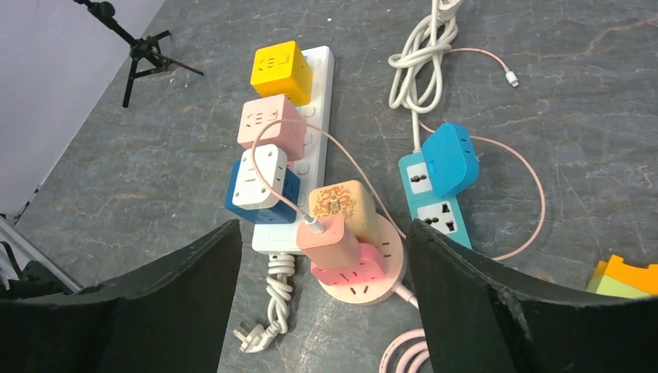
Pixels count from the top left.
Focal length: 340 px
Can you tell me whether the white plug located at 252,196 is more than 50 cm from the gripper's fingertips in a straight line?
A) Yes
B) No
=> B) No
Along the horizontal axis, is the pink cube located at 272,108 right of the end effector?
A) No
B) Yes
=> A) No
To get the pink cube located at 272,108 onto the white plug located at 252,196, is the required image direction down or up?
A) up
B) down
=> B) down
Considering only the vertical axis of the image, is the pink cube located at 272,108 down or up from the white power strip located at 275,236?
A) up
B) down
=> A) up
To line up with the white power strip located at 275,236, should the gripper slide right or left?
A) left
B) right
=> A) left
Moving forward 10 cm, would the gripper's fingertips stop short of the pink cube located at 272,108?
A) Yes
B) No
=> A) Yes
